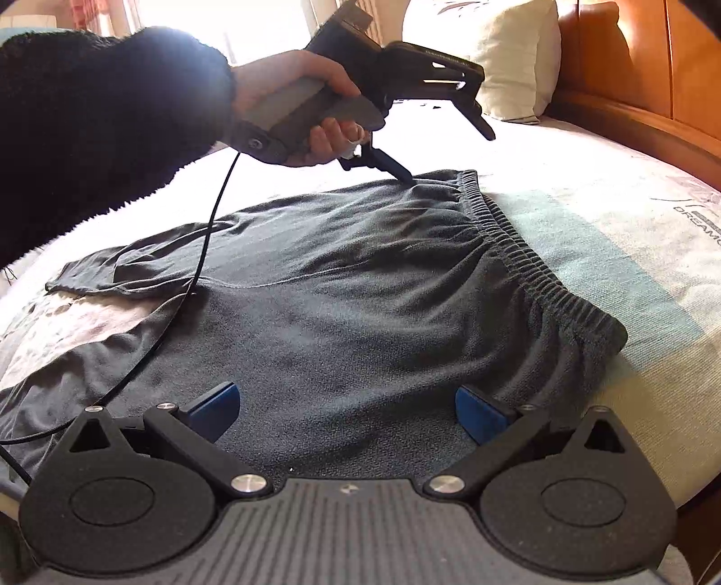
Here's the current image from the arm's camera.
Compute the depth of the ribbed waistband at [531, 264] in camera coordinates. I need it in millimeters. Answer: 193
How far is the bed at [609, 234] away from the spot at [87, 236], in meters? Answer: 1.214
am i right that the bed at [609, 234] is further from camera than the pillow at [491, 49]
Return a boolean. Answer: false
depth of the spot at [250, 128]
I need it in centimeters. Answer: 17.7
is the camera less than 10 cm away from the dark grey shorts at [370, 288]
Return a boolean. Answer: false
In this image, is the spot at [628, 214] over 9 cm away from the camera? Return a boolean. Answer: true
